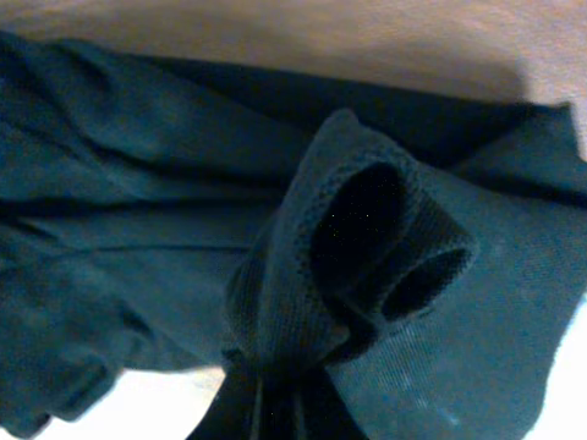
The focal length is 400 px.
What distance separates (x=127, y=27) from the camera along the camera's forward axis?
207 mm

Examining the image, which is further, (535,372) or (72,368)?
(72,368)

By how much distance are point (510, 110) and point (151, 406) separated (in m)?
0.272

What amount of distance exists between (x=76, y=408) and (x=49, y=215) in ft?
0.393

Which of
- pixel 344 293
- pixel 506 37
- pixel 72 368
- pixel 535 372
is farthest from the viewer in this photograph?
pixel 72 368

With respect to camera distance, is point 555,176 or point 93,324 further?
point 93,324

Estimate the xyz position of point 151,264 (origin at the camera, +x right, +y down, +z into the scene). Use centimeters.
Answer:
(-7.6, 2.4, 20.9)

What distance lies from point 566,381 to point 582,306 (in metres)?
0.042

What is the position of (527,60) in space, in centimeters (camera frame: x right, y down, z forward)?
(10.3, -7.1, 17.8)

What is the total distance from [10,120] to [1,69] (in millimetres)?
29

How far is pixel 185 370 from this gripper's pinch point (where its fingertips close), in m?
0.170

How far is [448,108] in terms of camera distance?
0.615 feet

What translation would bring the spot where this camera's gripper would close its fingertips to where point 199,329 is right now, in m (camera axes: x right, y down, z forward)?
(-0.047, 0.025, 0.120)

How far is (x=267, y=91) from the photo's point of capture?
0.656 ft

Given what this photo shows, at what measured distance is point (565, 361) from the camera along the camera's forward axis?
8.07 inches

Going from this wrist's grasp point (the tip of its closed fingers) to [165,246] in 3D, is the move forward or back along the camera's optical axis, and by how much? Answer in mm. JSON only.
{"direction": "forward", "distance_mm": 109}

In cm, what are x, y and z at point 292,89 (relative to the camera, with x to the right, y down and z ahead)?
(0.0, -6.5, 19.8)

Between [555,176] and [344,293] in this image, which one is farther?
[555,176]

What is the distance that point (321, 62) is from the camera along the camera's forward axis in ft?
0.634

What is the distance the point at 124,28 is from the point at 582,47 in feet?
0.718

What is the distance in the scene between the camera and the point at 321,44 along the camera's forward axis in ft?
0.628

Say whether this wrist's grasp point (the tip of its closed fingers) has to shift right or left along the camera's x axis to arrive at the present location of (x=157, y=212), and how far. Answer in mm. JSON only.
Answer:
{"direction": "left", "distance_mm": 67}

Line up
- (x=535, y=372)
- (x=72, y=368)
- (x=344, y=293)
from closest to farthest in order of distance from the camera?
(x=344, y=293) → (x=535, y=372) → (x=72, y=368)

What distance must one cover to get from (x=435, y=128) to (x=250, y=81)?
9.4 cm

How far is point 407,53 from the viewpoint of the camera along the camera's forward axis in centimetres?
18.6

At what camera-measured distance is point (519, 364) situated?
7.84 inches

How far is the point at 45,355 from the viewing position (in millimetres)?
222
